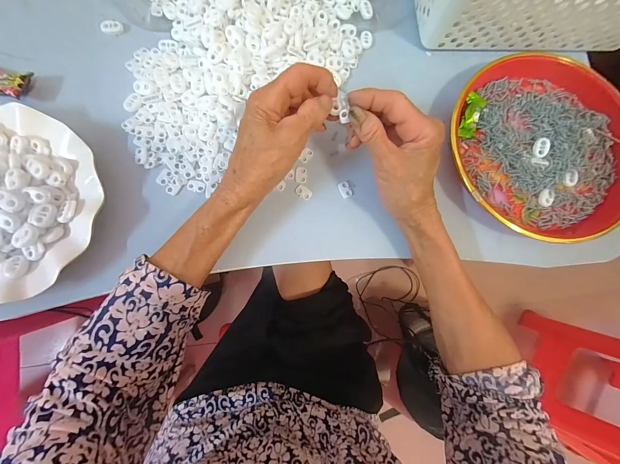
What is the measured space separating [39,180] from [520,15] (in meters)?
0.520

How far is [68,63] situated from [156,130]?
12.2cm

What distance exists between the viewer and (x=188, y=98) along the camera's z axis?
292mm

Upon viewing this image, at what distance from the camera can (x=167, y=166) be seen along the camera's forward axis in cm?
28.3

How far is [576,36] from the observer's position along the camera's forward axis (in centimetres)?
32.7

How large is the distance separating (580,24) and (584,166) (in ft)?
0.541

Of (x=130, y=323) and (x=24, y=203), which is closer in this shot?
(x=130, y=323)

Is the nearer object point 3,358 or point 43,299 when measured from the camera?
point 43,299

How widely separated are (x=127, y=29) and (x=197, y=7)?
0.085 meters

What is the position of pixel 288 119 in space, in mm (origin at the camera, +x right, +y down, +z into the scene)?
(-18, -91, 216)

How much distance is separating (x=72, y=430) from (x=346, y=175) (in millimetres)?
314

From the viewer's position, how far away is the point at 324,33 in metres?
0.310

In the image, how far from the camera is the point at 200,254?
23.1 centimetres

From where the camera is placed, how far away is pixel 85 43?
29.6cm

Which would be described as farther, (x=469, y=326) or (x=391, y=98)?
(x=469, y=326)

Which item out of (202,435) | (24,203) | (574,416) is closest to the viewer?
(24,203)

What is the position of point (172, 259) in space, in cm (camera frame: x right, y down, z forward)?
(-11.7, 2.4, 22.7)

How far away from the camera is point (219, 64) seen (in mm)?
294

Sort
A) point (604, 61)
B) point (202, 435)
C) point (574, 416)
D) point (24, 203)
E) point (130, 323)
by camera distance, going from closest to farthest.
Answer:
point (130, 323)
point (24, 203)
point (202, 435)
point (574, 416)
point (604, 61)

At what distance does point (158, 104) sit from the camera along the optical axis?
0.291 m

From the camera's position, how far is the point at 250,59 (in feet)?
0.960

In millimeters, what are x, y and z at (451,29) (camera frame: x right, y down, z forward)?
(162, -232, 305)

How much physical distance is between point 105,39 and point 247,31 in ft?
0.520
